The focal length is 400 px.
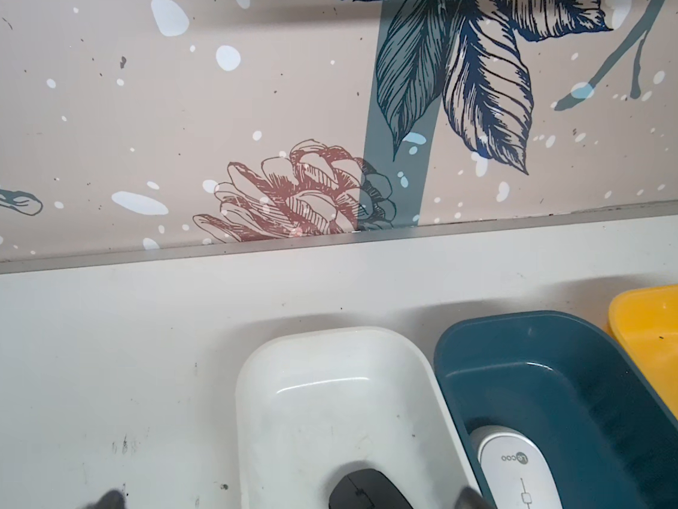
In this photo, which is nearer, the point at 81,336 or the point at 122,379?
the point at 122,379

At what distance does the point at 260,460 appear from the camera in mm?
334

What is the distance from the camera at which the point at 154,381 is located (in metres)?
0.37

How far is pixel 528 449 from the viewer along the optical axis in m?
0.34

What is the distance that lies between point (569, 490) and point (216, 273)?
395mm

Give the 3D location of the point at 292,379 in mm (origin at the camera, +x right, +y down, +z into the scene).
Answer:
(-46, 111, 374)

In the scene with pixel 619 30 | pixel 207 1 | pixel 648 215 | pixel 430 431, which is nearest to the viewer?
pixel 430 431

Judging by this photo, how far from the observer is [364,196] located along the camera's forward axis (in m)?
0.55

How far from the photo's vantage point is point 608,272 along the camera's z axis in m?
0.53

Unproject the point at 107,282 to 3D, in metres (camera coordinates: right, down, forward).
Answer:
(-0.279, 0.032, 0.450)

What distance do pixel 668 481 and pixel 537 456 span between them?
0.09 m

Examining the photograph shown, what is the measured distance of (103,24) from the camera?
0.36 m

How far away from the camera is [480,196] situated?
589 mm

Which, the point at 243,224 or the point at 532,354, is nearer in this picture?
the point at 532,354

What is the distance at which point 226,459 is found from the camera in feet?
1.09

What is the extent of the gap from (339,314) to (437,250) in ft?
0.54

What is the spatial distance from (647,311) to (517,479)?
0.766 feet

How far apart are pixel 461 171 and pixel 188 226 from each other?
0.36m

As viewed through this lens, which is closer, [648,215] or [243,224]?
[243,224]

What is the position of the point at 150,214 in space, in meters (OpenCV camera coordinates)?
(-0.241, -0.048, 0.489)

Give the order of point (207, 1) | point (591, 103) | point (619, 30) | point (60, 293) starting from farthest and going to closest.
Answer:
point (591, 103) → point (619, 30) → point (60, 293) → point (207, 1)

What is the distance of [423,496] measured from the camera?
0.33 meters

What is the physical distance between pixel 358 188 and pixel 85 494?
0.42 metres
